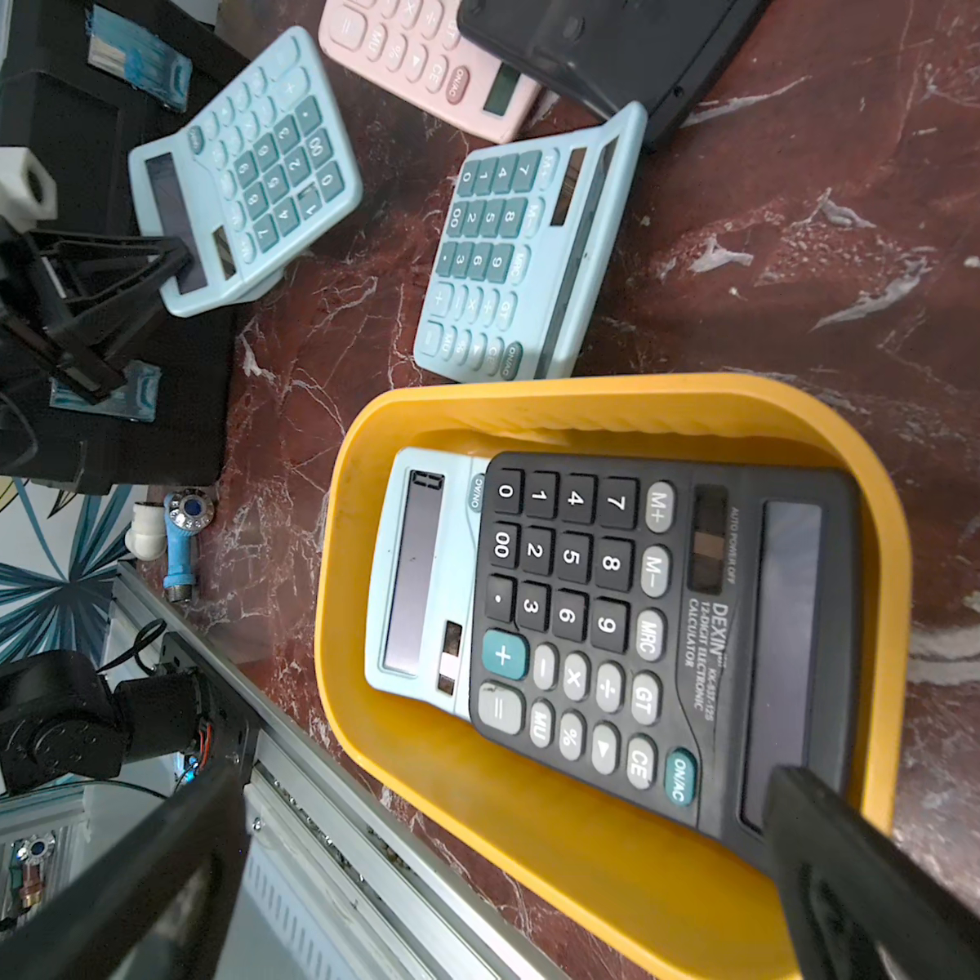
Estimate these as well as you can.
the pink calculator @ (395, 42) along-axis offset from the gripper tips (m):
0.326
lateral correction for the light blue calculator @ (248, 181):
left
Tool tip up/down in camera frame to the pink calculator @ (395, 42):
up
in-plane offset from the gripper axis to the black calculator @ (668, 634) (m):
right: 0.059, then down: 0.045
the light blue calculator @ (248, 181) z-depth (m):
0.342
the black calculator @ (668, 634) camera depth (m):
0.197
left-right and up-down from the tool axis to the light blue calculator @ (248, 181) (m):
left: 0.159, then up: 0.091
